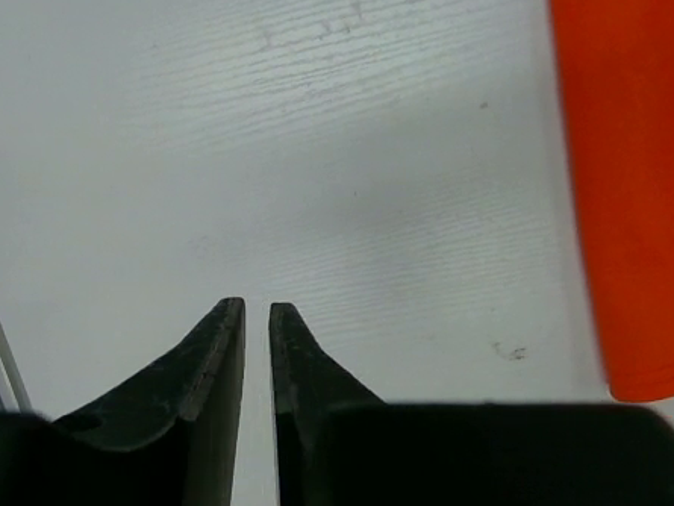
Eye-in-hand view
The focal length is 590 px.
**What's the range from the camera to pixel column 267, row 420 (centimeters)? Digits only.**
34.4

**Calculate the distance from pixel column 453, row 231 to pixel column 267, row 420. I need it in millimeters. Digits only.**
152

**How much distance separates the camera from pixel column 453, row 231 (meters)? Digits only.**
0.311

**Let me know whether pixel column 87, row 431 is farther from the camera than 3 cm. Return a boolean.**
true

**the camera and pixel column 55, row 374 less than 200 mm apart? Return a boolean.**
false

